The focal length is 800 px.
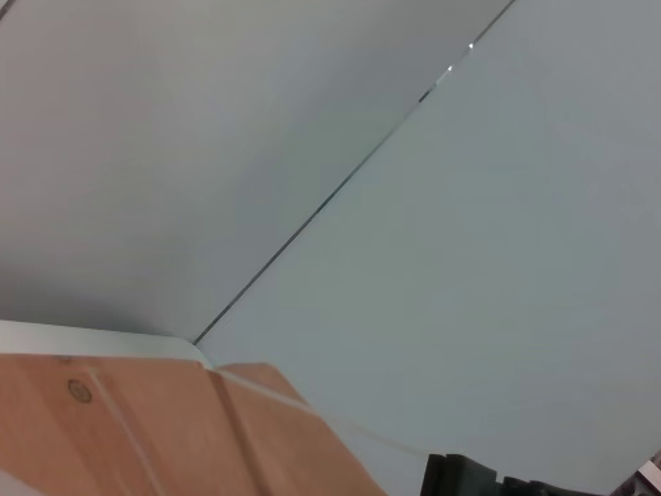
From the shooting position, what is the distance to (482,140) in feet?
2.509

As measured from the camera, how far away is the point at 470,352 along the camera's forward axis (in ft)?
2.456

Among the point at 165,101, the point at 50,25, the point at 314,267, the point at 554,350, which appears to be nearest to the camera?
the point at 50,25

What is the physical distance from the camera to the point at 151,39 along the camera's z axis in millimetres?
598

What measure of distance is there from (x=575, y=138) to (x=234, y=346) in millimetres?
403

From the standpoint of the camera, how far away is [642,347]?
0.689 meters

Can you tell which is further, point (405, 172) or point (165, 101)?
point (405, 172)

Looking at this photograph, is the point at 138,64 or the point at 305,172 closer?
the point at 138,64

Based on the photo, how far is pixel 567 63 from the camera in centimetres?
73.9

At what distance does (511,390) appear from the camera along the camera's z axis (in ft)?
2.390

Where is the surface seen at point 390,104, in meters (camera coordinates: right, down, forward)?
(0.058, -0.140, 0.782)

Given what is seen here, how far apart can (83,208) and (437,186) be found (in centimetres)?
33.2

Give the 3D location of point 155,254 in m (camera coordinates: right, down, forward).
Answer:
(-0.166, 0.006, 0.753)

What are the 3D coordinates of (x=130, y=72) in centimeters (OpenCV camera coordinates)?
(-15.2, -13.3, 60.7)

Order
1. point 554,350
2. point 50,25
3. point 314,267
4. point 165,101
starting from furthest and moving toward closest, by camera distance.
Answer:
1. point 314,267
2. point 554,350
3. point 165,101
4. point 50,25

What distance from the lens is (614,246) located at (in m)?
0.706

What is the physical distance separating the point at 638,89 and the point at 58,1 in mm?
482

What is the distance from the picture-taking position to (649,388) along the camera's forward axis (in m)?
0.683

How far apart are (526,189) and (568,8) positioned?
167 millimetres

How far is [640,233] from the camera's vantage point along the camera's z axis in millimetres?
699

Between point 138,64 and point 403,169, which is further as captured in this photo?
point 403,169

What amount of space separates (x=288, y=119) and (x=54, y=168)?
0.212 metres

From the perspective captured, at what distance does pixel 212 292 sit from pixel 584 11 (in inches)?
17.70
